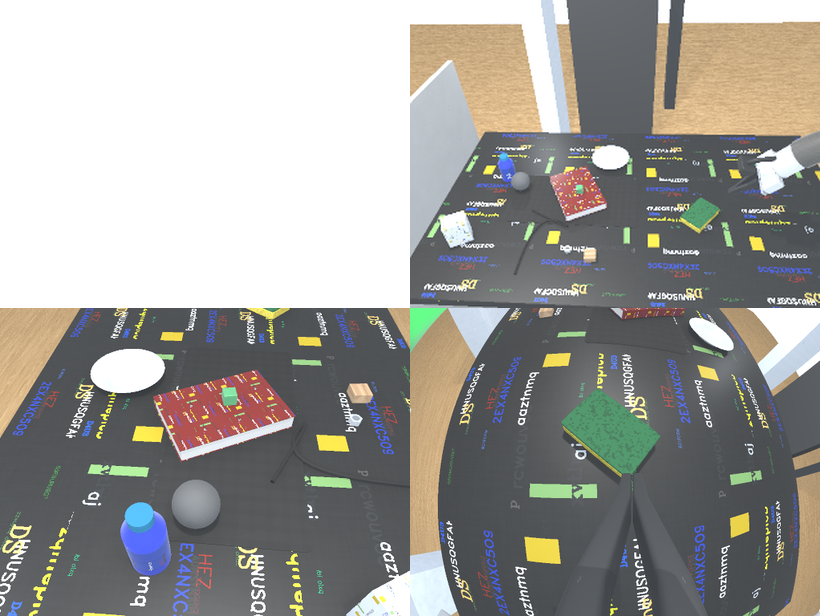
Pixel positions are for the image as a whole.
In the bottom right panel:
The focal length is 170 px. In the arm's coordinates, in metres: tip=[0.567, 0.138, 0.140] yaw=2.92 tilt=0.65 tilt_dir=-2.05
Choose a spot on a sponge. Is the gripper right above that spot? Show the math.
Sponge: pixel (610, 432)
Going straight down, the gripper lands at: (616, 493)
Gap right in the picture ≈ -0.011 m
Gap up in the picture ≈ 0.074 m
Picture right, in the arm's axes = (cos(yaw), sin(yaw)) = (cos(2.92), sin(2.92)) = (-0.976, 0.220)
Picture up, in the arm's axes = (-sin(yaw), cos(yaw)) = (-0.220, -0.976)
Move = gap right × picture right + gap up × picture up = -0.011 × (-0.976, 0.220) + 0.074 × (-0.220, -0.976) = (-0.006, -0.075) m
Goal = tip + move = (0.567, 0.138) + (-0.006, -0.075) = (0.561, 0.063) m
Distance to move = √((-0.006)² + (-0.075)²) = 0.075 m
Lined up (within 0.02 m)? 0.075 ≥ 0.02, so no
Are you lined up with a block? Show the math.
Block: pixel (546, 311)
Going straight down, the gripper lands at: (616, 493)
Gap right in the picture ≈ -0.192 m
Gap up in the picture ≈ 0.389 m
Picture right, in the arm's axes = (cos(yaw), sin(yaw)) = (cos(2.92), sin(2.92)) = (-0.976, 0.220)
Picture up, in the arm's axes = (-sin(yaw), cos(yaw)) = (-0.220, -0.976)
Move = gap right × picture right + gap up × picture up = -0.192 × (-0.976, 0.220) + 0.389 × (-0.220, -0.976) = (0.102, -0.422) m
Goal = tip + move = (0.567, 0.138) + (0.102, -0.422) = (0.669, -0.284) m
Distance to move = √(0.102² + (-0.422)²) = 0.434 m
Lined up (within 0.02 m)? 0.434 ≥ 0.02, so no
